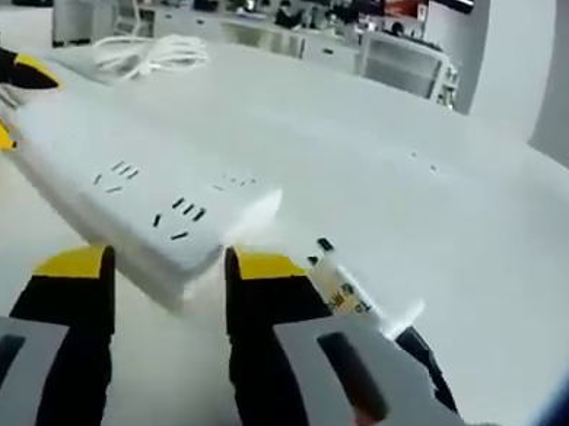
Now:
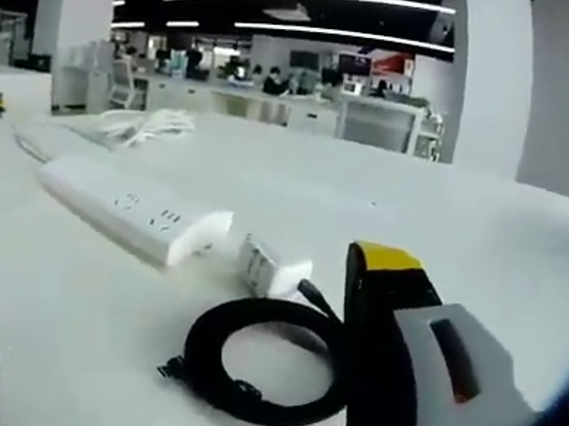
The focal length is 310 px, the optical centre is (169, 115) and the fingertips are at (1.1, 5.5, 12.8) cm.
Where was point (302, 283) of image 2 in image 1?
[407, 335]
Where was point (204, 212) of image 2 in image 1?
[244, 200]
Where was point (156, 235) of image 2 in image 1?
[166, 247]
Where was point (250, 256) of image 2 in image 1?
[337, 289]
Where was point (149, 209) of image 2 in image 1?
[153, 196]
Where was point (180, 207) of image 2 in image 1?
[202, 191]
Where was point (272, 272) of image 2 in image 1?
[378, 324]
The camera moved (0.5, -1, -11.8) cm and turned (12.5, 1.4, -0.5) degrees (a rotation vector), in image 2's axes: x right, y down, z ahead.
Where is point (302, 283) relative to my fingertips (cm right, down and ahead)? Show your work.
Match in image 1: (407, 335)
Lens distortion: too large to triangulate
Depth by eye ≈ 17.3 cm
Right of the camera ≈ 9.0 cm
Down from the camera ≈ 11.4 cm
From the fingertips = (right, down, depth) - fingertips = (9.0, 11.4, 17.3) - (1.1, 5.5, 12.8) = (7.9, 5.9, 4.5) cm
If I closed now, would that point be between the fingertips? no
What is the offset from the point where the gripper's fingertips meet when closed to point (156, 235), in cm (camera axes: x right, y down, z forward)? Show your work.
Match in image 1: (166, 247)
Lens distortion: small
Without the rotation = (166, 247) rotated by (-12.5, -1.4, 0.5) degrees = (156, 337)
Shift in y = 337 - 235 = 102 px
Pixels from centre = 337 - 115 = 222 px
Depth = (focal length * move down - pixels from centre * move ahead) / shift = (310 * (-1) - 222 * (-11.8)) / 102 = (-310 - (-2619.6)) / 102 = 2309.6 / 102 = 22.6 cm
Right of the camera ≈ -1.0 cm
Down from the camera ≈ 9.3 cm
From the fingertips = (right, down, depth) - fingertips = (-1.0, 9.3, 22.6) - (1.1, 5.5, 12.8) = (-2.1, 3.8, 9.8) cm
If I closed now, would that point be between the fingertips? no
